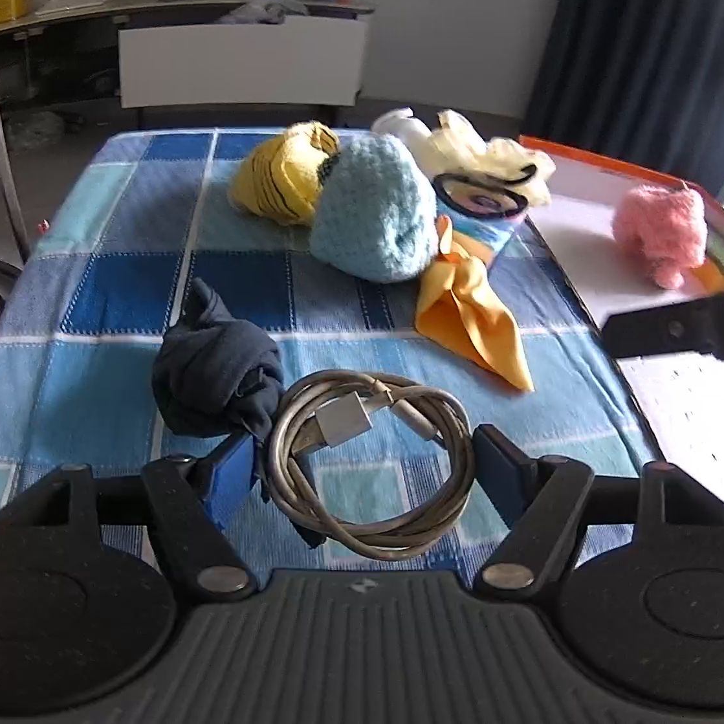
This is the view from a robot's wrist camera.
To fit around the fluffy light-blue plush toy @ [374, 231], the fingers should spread 5.9 cm.
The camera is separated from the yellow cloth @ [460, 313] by 23.9 cm.
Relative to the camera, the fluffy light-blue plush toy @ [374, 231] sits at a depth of 22.5 cm.
